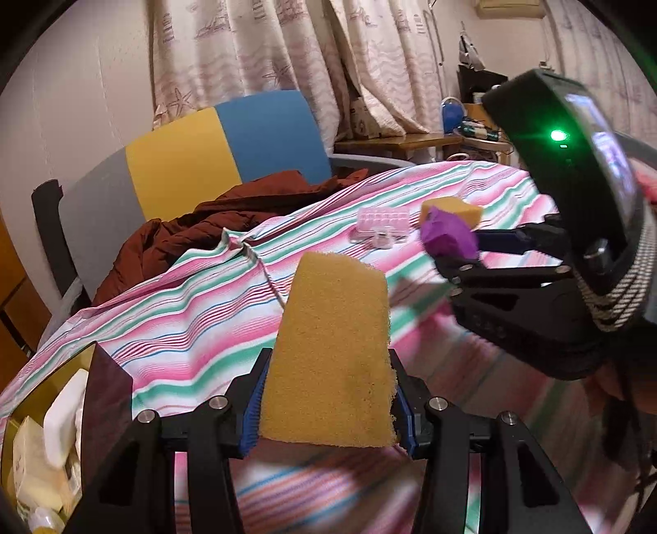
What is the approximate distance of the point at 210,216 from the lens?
0.476m

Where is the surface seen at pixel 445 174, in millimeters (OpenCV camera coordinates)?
(275, -261, 492)

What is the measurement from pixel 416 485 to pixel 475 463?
0.032 metres

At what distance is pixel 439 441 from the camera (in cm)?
5.7

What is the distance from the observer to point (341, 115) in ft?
3.571

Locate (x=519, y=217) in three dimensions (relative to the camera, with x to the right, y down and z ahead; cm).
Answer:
(29.9, -10.9, 29.3)

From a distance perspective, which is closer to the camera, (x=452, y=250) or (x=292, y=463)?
(x=292, y=463)

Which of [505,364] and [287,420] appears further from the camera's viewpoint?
[505,364]

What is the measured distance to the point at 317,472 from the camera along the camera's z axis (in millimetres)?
107

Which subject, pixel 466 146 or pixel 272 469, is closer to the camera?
pixel 272 469

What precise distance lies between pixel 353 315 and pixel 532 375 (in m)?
0.135

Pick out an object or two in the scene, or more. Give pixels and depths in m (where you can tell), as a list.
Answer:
- open box [45, 431]
- yellow sponge [335, 353]: 0.090 m

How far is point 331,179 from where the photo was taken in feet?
1.569

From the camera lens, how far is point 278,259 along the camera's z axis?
303 mm

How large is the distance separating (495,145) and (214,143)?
1.679 metres

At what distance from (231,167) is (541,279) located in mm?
934

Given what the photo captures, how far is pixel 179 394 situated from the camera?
0.539 feet

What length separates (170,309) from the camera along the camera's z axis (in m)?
0.271
